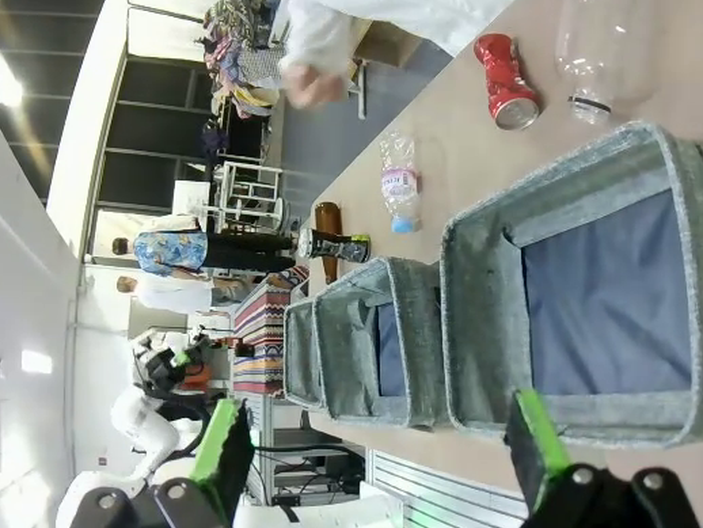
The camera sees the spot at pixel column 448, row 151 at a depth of 2.3 feet.
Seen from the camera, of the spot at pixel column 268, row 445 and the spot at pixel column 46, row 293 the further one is the spot at pixel column 46, row 293.
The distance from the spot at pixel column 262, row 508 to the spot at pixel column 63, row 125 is 16.8 feet.
